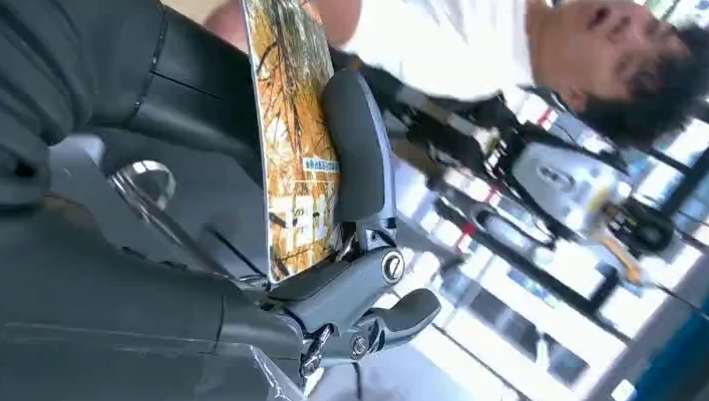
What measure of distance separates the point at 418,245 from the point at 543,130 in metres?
1.873

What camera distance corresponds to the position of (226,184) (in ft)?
6.736

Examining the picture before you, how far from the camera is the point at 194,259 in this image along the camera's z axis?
56.49 inches

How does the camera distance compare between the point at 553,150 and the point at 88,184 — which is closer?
the point at 88,184

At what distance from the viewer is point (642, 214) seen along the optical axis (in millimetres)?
1714

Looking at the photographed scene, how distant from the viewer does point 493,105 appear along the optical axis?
1.925 m

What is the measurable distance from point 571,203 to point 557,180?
0.342 ft

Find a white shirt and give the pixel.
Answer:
(426, 20)

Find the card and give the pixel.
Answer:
(292, 119)

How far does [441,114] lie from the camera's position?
2.064m

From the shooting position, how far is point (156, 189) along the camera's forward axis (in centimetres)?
168.3

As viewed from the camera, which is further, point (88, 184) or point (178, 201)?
point (178, 201)

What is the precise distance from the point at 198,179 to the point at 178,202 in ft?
0.413

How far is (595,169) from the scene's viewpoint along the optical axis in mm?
1692

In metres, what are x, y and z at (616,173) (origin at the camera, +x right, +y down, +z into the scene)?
(1.007, -0.102, 1.667)

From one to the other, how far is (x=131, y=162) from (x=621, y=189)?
6.033 ft

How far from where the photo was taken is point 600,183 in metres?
1.685

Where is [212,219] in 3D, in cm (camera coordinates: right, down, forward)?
(-69.5, 9.1, 211.0)
